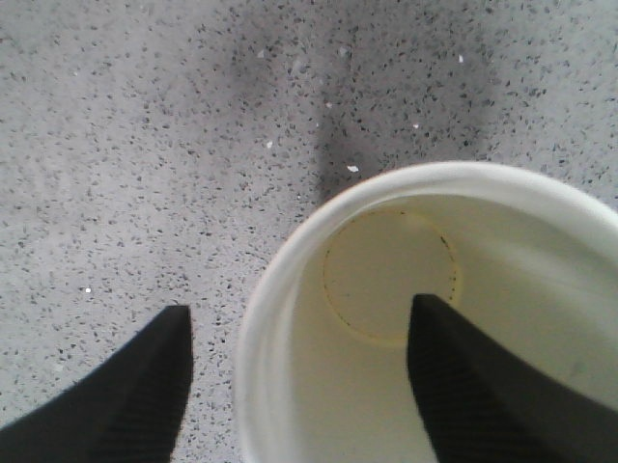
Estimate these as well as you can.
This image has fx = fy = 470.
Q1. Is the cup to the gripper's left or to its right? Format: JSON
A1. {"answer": "right"}

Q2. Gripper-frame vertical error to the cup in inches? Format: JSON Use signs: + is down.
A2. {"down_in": -0.4}

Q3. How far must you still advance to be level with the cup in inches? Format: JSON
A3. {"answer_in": 1.2}

